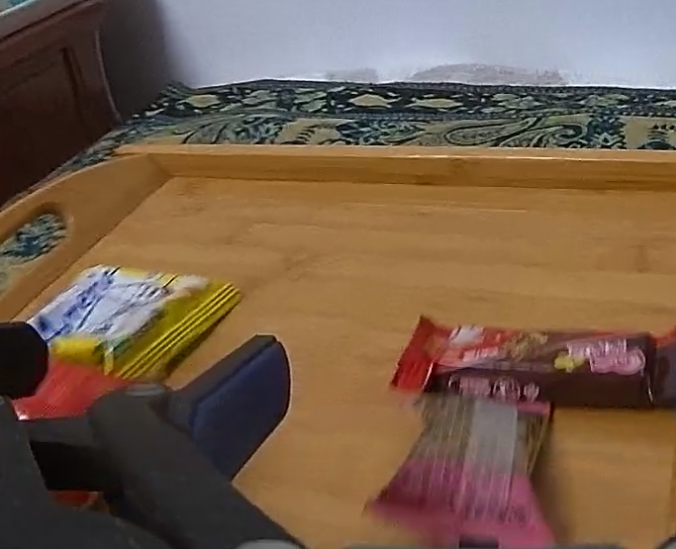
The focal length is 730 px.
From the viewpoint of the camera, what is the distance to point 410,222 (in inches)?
13.17

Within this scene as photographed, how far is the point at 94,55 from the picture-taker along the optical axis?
61.6cm

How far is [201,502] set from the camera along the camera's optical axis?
0.239 feet

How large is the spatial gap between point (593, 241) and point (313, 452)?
0.478 ft

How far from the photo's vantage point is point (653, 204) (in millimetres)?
303

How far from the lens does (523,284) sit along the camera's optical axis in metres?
0.28

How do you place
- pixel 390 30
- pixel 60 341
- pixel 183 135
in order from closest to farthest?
pixel 60 341 < pixel 183 135 < pixel 390 30

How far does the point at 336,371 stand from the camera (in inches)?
10.28

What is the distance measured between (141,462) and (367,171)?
0.30m

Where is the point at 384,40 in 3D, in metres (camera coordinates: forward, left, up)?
(0.593, -0.036, 0.194)

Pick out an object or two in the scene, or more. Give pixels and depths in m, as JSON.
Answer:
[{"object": "pink wrapper", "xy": [471, 481], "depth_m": 0.177}]

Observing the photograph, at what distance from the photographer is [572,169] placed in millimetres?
323

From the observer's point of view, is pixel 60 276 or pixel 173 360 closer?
pixel 173 360

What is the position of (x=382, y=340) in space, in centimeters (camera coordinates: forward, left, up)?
(26.9, -1.6, -2.4)

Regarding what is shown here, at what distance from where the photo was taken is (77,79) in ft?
1.98

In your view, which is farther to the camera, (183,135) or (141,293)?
(183,135)

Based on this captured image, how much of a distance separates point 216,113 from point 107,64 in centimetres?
24.2

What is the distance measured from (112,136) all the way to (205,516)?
0.57 meters
